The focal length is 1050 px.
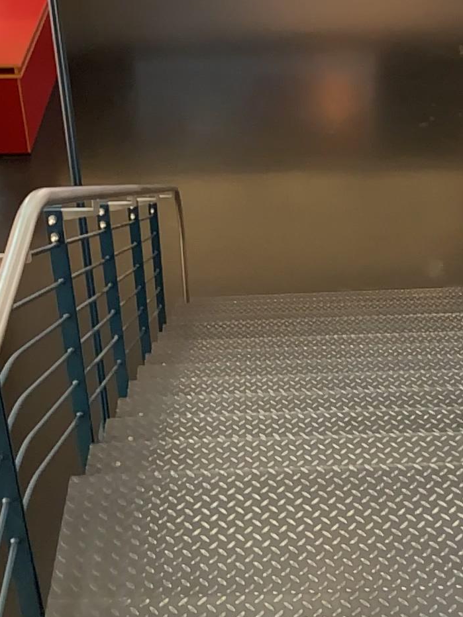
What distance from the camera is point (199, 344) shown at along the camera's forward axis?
4.63 m

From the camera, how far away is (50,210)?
2.88 metres

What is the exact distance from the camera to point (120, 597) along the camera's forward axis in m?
2.61

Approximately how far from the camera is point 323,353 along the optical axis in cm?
445

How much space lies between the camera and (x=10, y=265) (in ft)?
6.29

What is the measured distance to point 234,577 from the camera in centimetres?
263

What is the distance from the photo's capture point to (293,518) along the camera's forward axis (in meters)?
2.78

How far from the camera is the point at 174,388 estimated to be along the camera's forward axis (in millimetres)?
3845

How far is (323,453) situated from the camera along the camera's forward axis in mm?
3089
